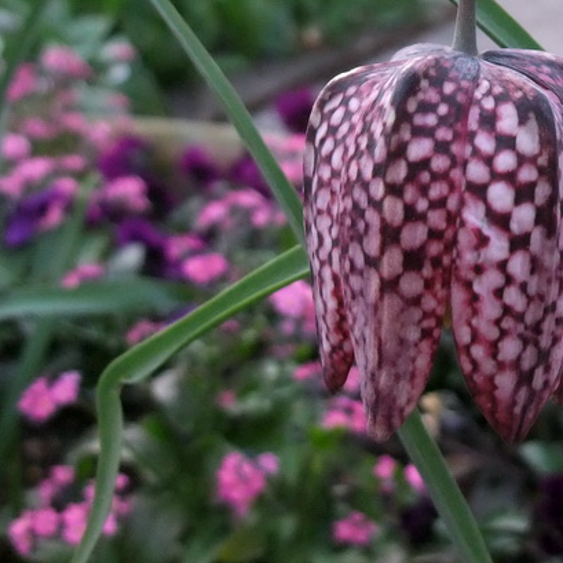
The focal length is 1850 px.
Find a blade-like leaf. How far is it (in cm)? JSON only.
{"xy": [214, 84], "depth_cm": 21.1}
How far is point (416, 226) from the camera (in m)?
0.19
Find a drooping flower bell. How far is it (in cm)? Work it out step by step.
Pixel: (456, 229)
Edge pixels: (459, 51), (494, 430)
Size in pixels = sqrt((494 - 459)^2 + (430 - 51)^2) = 381 px
True size: about 3.8 cm
Distance = focal length * true size / size in pixels = 1850 * 3.8 / 381 = 18.5 cm
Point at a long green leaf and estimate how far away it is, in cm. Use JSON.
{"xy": [36, 26], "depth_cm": 29.2}
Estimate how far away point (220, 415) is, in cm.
31.1
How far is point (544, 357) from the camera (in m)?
0.19
